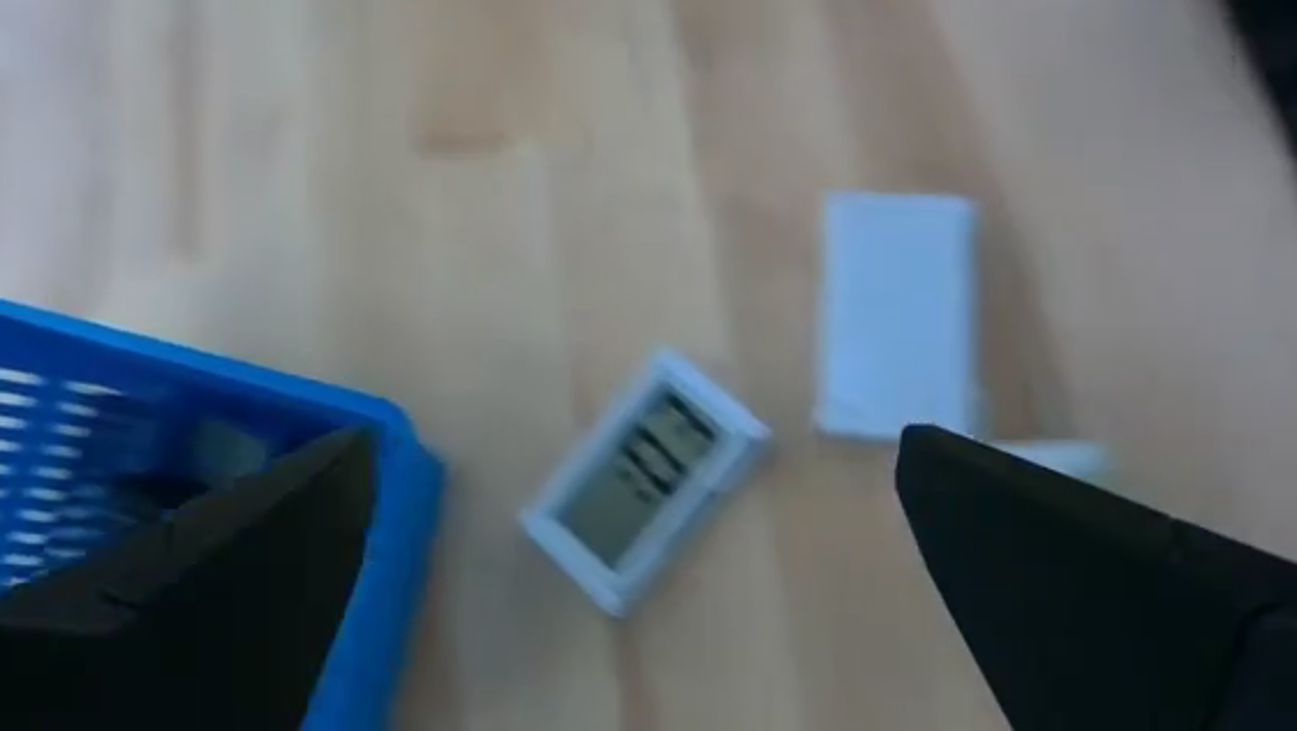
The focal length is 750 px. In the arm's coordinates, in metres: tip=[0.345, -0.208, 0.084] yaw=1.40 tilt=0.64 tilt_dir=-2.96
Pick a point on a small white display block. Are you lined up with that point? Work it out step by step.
Small white display block: at (641, 475)
Where the gripper would land if lowered vertically: (698, 474)
Offset right in the picture ≈ -0.015 m
Offset up in the picture ≈ 0.000 m
Picture right, in the arm's axes = (cos(yaw), sin(yaw)) = (cos(1.40), sin(1.40)) = (0.170, 0.985)
Picture up, in the arm's axes = (-sin(yaw), cos(yaw)) = (-0.985, 0.170)
Move = offset right * picture right + offset up * picture up = -0.015 * (0.170, 0.985) + 0.000 * (-0.985, 0.170) = (-0.003, -0.015) m
New position = tip + move = (0.345, -0.208) + (-0.003, -0.015) = (0.342, -0.223) m
Distance to move = sqrt((-0.003)^2 + (-0.015)^2) = 0.015 m
Lined up (within 0.02 m)? 0.015 < 0.02, so yes
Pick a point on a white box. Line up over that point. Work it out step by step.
White box: at (895, 315)
Where the gripper would land if lowered vertically: (698, 474)
Offset right in the picture ≈ 0.049 m
Offset up in the picture ≈ 0.037 m
Picture right, in the arm's axes = (cos(yaw), sin(yaw)) = (cos(1.40), sin(1.40)) = (0.170, 0.985)
Picture up, in the arm's axes = (-sin(yaw), cos(yaw)) = (-0.985, 0.170)
Move = offset right * picture right + offset up * picture up = 0.049 * (0.170, 0.985) + 0.037 * (-0.985, 0.170) = (-0.028, 0.055) m
New position = tip + move = (0.345, -0.208) + (-0.028, 0.055) = (0.317, -0.153) m
Distance to move = sqrt((-0.028)^2 + 0.055^2) = 0.062 m
Already lined up (within 0.02 m)? 0.062 >= 0.02, so no
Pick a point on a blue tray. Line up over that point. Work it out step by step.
Blue tray: at (35, 431)
Where the gripper would land if lowered vertically: (698, 474)
Offset right in the picture ≈ -0.204 m
Offset up in the picture ≈ 0.014 m
Picture right, in the arm's axes = (cos(yaw), sin(yaw)) = (cos(1.40), sin(1.40)) = (0.170, 0.985)
Picture up, in the arm's axes = (-sin(yaw), cos(yaw)) = (-0.985, 0.170)
Move = offset right * picture right + offset up * picture up = -0.204 * (0.170, 0.985) + 0.014 * (-0.985, 0.170) = (-0.048, -0.199) m
New position = tip + move = (0.345, -0.208) + (-0.048, -0.199) = (0.297, -0.407) m
Distance to move = sqrt((-0.048)^2 + (-0.199)^2) = 0.205 m
Already lined up (within 0.02 m)? 0.205 >= 0.02, so no
